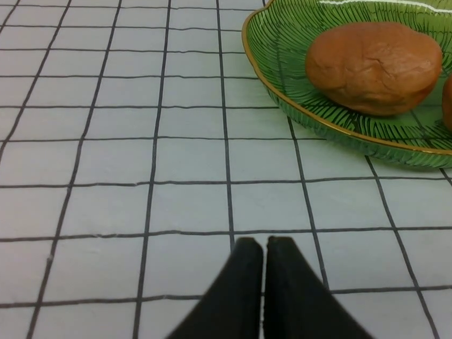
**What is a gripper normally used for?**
It is used for grasping and moving objects.

**Along the viewing direction, how far away is the potatoes located at 374,66? Say it as you would aloud.**
three hundred eighteen millimetres

**What's the overall length of the potatoes located at 374,66? Say it as you would aloud.**
ninety-two millimetres

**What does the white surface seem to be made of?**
Ceramic tiles

**30 millimetres: is the potatoes located at 374,66 wider than that?**
yep

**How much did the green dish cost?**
Can't tell from the photo

